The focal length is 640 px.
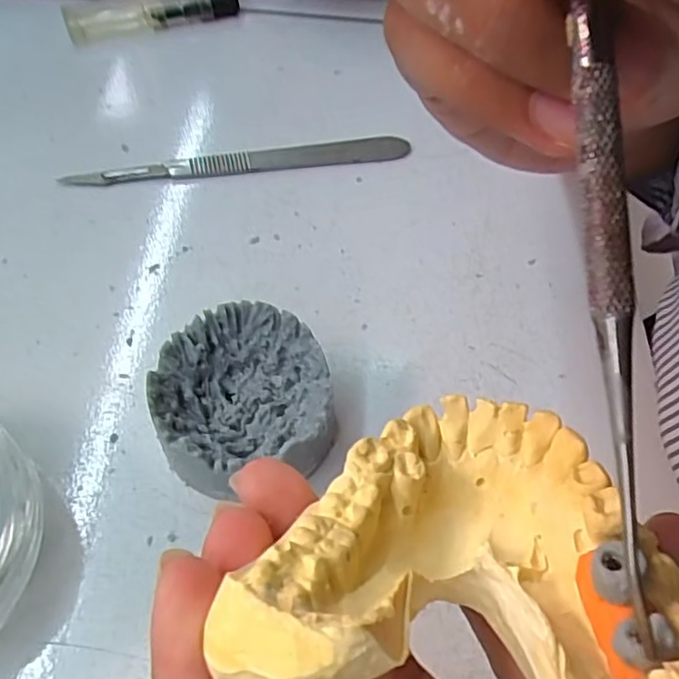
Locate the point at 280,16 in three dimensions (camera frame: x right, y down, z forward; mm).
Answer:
(-31, -167, 331)

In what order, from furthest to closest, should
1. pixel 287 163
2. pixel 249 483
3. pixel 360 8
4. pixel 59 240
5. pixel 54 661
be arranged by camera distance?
1. pixel 360 8
2. pixel 287 163
3. pixel 59 240
4. pixel 54 661
5. pixel 249 483

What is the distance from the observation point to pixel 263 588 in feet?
0.253

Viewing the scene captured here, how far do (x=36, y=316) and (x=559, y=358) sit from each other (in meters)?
0.179

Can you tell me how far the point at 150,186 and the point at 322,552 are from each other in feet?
0.662

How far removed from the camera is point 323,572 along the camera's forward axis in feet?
0.270

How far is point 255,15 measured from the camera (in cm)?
32.9

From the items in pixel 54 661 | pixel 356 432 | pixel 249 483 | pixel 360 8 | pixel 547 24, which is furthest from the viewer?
pixel 360 8

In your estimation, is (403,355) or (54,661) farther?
(403,355)

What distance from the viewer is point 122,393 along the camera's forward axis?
0.202 metres

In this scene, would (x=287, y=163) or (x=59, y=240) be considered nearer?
(x=59, y=240)

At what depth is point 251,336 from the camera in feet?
0.635

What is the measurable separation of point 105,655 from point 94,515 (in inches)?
1.47

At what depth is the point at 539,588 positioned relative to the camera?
100 mm

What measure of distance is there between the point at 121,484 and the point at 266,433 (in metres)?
0.044

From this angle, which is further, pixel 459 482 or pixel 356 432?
pixel 356 432

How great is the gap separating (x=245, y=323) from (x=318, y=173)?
96 millimetres

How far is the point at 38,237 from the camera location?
23.5 cm

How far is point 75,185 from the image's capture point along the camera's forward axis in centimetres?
24.9

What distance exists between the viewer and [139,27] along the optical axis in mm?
311

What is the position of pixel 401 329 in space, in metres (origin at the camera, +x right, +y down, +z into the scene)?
(0.022, -0.004, 0.223)

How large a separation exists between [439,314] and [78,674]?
153mm

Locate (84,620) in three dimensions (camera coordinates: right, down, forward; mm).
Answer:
(-66, 73, 165)
